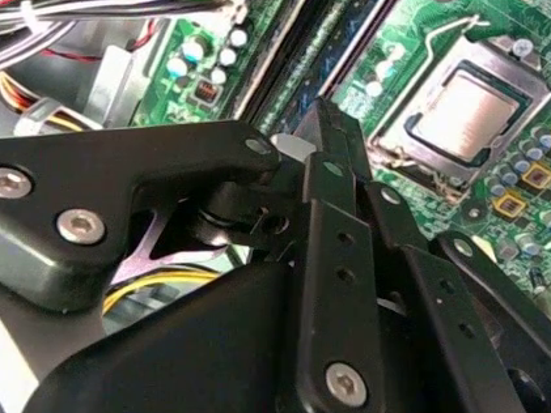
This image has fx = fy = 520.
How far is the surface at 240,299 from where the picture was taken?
about 8.1 cm
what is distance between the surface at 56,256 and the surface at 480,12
about 17.3 cm
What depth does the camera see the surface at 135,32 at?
about 21.3 cm
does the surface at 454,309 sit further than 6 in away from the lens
no
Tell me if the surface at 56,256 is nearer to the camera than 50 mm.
no
